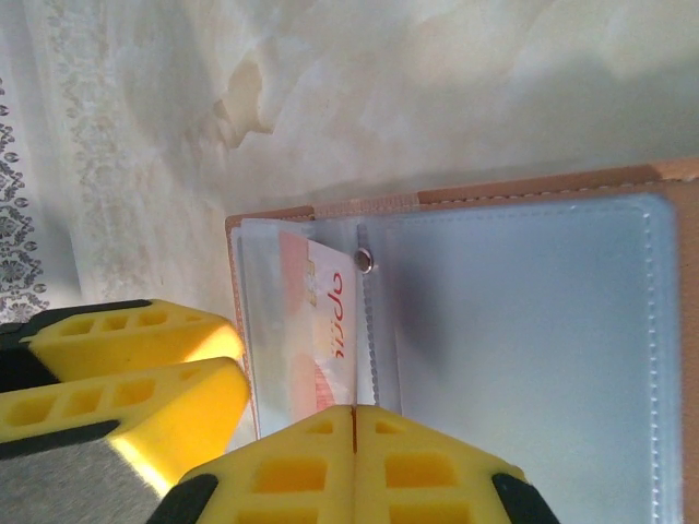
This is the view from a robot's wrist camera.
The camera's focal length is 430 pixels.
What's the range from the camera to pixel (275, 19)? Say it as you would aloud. Thirteen centimetres
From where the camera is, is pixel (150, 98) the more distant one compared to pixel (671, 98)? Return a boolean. True
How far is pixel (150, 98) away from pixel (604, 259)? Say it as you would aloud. Twenty-four centimetres
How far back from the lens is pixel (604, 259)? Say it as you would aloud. Seven centimetres
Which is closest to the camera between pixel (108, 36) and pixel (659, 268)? Pixel (659, 268)
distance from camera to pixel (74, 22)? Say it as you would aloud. Thirty-three centimetres
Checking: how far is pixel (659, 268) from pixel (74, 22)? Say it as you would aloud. Forty-two centimetres
